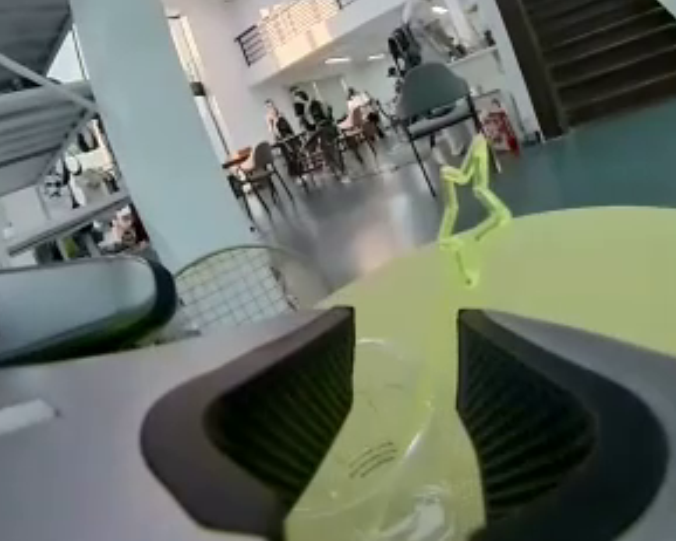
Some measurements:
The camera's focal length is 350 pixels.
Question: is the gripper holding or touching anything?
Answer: doesn't look like it's gripping anything, though a clear cup is between its jaws

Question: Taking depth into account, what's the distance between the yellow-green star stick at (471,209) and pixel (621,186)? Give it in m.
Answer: roughly 0.73 m

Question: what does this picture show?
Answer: a gripper's view over a yellow-green round surface with a clear plastic cup and a star-shaped stick, in a big room with chairs and people in the background.

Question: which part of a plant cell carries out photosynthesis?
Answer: the chloroplast

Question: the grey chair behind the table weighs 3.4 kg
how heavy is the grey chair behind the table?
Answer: 3.4 kg

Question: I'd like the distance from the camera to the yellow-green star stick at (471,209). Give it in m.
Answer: roughly 1.69 m

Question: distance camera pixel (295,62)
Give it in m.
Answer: roughly 6.48 m

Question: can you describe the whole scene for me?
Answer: two dark ribbed gripper jaws point at a yellow-green round tabletop, with a clear cup between them and a yellow-green star-topped stick beyond. behind that is a large indoor space with a pale column, a grey floor, chairs and some people around tables. there's a balcony with a railing up above and a dark staircase at the right.

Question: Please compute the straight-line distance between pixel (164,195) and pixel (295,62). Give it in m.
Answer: roughly 6.73 m

